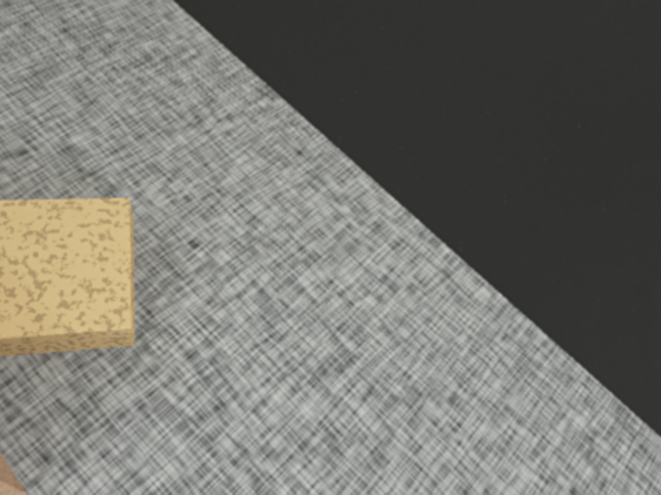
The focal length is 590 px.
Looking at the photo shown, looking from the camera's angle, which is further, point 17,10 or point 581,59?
point 581,59

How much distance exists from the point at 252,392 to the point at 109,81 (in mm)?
289

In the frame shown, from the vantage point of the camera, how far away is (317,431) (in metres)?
0.392

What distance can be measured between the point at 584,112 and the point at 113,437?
1.515 m

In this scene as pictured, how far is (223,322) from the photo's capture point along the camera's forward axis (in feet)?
1.360

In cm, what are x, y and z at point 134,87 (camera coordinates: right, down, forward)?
(-16.6, -13.5, 49.6)

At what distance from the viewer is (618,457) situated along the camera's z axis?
1.405 ft

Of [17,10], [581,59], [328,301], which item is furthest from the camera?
[581,59]

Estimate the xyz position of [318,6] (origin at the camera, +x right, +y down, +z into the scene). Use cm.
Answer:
(-3.1, -63.0, 152.8)

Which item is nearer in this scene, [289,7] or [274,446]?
[274,446]

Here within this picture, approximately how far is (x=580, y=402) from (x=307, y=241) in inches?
9.53

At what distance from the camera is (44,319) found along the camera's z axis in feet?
1.172

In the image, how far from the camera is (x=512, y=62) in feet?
5.202

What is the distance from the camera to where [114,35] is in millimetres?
519

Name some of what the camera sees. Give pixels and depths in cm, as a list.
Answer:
- box (46,277): 37.0 cm

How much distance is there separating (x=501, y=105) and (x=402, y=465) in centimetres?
127.7

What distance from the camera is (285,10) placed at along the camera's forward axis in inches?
58.84

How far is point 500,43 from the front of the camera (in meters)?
1.614
